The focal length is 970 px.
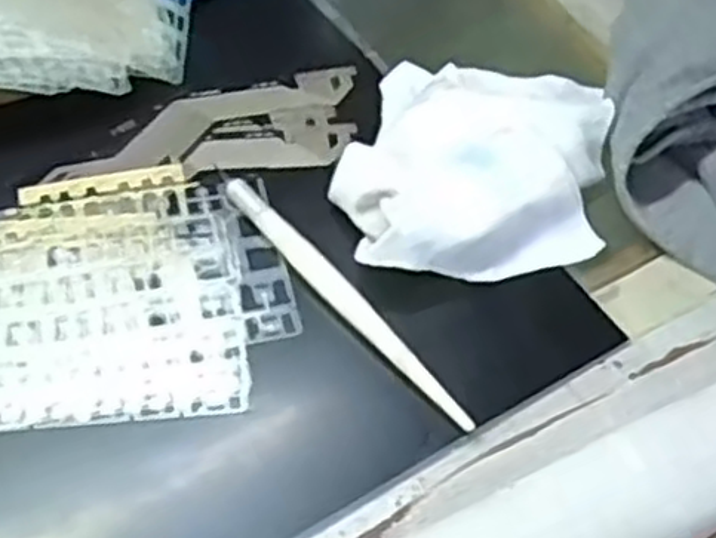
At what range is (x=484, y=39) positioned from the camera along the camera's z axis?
0.44 metres

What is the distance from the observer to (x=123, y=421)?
1.049 ft

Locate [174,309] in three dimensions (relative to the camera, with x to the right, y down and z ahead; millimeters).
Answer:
(-66, 14, 345)

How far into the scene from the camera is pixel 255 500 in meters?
0.31

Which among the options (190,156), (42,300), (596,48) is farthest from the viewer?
(596,48)

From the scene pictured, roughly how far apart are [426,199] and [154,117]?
125 millimetres

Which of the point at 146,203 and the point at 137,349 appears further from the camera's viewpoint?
the point at 146,203

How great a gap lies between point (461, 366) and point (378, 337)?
1.21 inches

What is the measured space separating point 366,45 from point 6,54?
154 mm

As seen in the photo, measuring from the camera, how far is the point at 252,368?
33.4 cm

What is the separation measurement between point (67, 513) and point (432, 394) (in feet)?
0.41

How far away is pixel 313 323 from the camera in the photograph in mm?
345

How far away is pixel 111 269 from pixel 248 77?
4.44 inches

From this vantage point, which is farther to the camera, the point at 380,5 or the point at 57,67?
the point at 380,5

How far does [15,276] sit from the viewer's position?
0.35 meters

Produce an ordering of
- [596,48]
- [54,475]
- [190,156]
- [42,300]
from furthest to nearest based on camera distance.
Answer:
[596,48], [190,156], [42,300], [54,475]

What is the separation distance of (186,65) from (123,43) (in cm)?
2.8

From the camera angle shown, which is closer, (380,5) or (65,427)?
(65,427)

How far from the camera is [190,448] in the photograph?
1.036 ft

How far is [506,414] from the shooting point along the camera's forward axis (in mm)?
330

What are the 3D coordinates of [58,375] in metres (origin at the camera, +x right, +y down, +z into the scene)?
(-0.102, 0.037, 0.328)

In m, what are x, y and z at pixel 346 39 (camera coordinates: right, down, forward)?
(-0.005, -0.103, 0.436)

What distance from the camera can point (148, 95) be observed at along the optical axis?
406 millimetres
